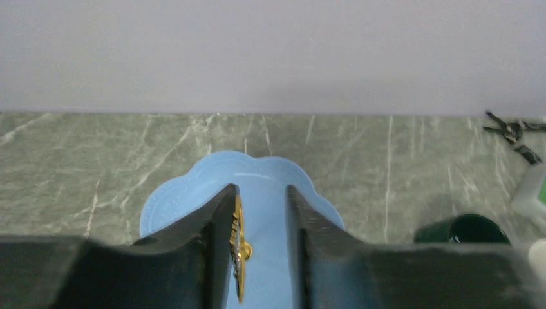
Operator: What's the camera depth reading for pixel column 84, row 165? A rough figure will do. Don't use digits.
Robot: forty-two centimetres
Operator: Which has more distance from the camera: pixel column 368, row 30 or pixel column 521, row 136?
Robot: pixel column 521, row 136
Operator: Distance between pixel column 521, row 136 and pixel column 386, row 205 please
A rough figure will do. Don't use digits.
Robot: thirty-two centimetres
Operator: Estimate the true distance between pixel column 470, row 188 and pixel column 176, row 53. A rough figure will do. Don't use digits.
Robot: fifty-two centimetres
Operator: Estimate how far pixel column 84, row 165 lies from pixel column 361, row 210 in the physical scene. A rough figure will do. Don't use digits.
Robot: forty-four centimetres
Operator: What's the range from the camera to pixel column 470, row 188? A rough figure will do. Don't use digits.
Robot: forty-eight centimetres
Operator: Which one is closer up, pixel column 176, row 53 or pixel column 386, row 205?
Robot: pixel column 176, row 53
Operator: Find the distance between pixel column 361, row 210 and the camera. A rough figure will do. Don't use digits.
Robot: forty-four centimetres
